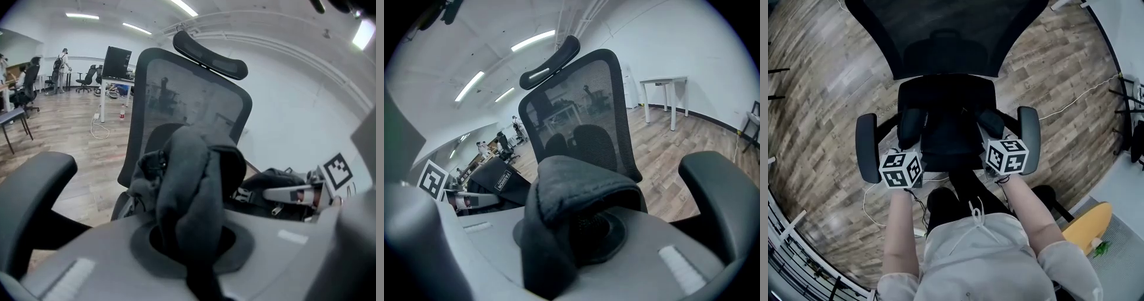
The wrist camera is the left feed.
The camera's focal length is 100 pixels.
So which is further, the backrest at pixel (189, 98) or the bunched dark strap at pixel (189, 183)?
the backrest

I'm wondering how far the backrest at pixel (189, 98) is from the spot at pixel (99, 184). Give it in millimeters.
952 mm

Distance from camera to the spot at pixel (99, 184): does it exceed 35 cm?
yes

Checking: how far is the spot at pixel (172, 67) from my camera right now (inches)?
11.7 in

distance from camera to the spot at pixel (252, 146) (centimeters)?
214.2 cm

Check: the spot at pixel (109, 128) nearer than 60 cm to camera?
no

